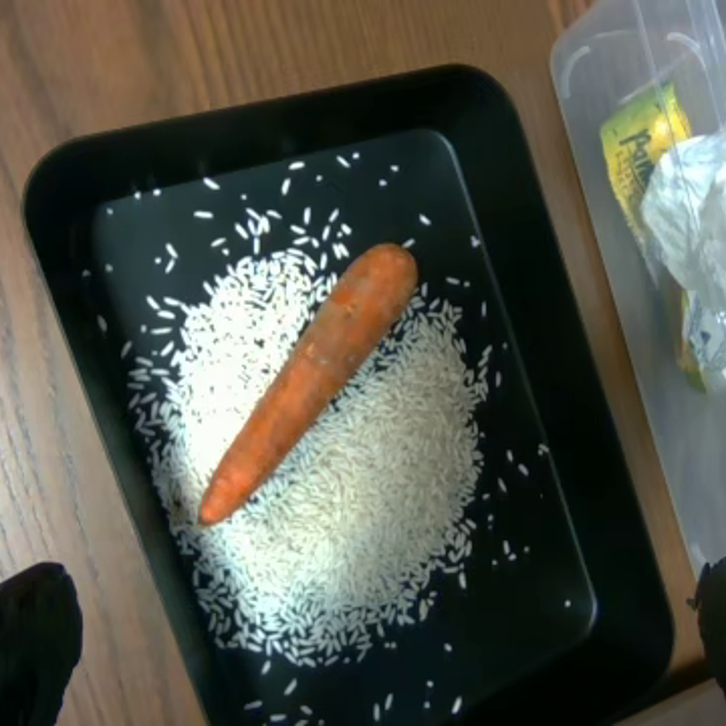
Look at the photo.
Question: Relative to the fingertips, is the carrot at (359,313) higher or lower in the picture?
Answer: higher

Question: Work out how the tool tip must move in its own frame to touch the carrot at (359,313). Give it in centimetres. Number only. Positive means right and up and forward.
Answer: [-0.9, -2.1, +16.2]

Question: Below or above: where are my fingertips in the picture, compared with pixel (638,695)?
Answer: above

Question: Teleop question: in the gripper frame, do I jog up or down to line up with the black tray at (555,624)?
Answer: down

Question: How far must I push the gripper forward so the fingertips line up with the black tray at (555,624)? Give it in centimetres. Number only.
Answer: 14.9

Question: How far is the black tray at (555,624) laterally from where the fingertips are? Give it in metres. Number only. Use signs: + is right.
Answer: +0.080

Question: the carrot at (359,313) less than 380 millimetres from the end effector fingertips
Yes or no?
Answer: yes

